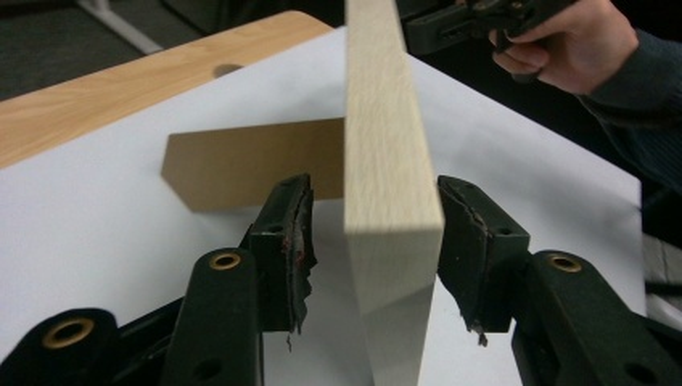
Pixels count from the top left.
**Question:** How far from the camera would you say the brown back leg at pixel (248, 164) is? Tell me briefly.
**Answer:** The brown back leg at pixel (248, 164) has a depth from the camera of 26.2 cm.

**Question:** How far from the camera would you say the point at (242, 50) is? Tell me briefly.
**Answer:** The point at (242, 50) has a depth from the camera of 48.3 cm.

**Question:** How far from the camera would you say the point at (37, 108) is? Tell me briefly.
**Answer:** The point at (37, 108) has a depth from the camera of 32.4 cm.

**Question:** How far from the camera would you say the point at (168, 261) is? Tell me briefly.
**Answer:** The point at (168, 261) has a depth from the camera of 24.3 cm.

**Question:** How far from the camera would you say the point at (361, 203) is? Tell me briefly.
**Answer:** The point at (361, 203) has a depth from the camera of 7.6 cm.

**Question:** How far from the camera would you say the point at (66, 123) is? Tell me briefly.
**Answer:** The point at (66, 123) has a depth from the camera of 32.1 cm.

